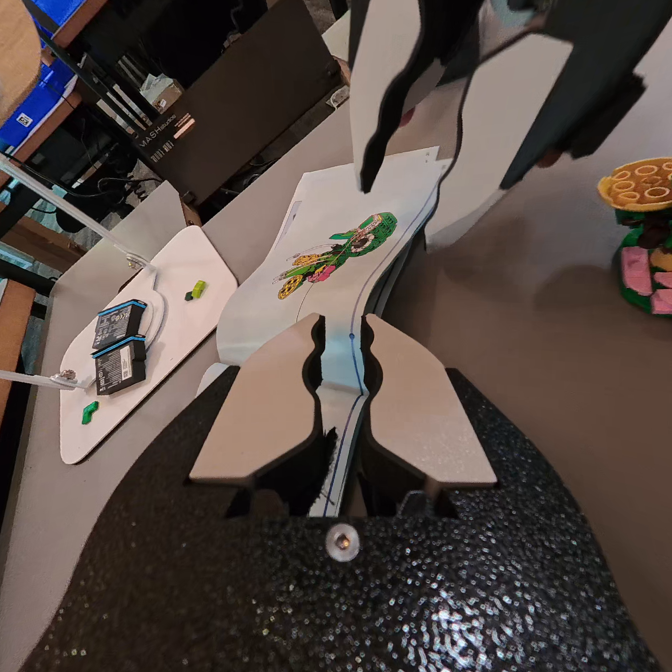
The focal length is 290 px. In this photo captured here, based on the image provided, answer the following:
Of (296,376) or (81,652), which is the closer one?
(81,652)

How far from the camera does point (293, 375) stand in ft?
0.298

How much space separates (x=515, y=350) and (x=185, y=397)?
22.8cm

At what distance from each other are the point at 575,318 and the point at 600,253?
0.121ft

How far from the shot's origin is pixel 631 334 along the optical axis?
0.403 feet

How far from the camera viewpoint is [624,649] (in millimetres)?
41

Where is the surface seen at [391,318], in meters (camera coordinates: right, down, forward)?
(0.033, -0.010, 0.178)

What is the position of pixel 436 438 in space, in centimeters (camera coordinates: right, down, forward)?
(2.4, 2.5, 7.1)

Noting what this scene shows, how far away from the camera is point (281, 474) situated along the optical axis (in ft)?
0.218

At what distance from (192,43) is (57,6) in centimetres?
44.9

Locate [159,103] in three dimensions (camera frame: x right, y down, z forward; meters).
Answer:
(-1.684, -2.200, 2.830)

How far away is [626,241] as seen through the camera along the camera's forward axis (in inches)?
5.25

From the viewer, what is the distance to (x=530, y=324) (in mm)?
142

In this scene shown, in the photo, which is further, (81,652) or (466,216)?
(466,216)

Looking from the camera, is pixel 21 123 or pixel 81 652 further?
pixel 21 123

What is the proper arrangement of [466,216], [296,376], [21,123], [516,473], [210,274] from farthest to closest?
[21,123], [210,274], [466,216], [296,376], [516,473]

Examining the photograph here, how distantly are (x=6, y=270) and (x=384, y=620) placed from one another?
0.646 metres

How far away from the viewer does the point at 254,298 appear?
212 mm

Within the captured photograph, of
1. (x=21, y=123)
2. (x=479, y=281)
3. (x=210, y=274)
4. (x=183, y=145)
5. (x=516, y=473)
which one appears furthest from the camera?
(x=21, y=123)

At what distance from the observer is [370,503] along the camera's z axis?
0.459ft

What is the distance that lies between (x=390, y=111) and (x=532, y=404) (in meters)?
0.148

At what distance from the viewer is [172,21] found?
1.209 m

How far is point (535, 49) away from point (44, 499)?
424 mm
